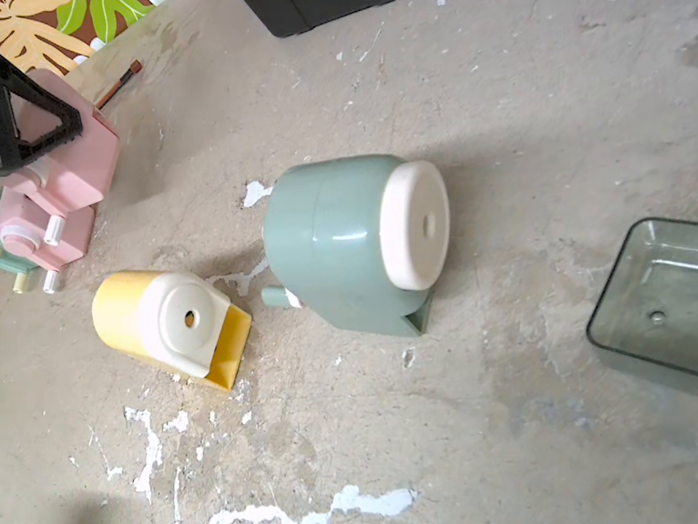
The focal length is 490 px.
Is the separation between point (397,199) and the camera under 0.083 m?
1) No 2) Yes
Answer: 1
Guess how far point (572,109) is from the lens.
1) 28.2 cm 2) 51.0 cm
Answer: 1
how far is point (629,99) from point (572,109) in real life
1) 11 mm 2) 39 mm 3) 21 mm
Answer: 3
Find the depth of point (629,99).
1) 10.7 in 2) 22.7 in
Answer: 1
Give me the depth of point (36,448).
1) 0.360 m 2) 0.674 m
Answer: 1
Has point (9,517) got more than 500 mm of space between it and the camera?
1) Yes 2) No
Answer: 2
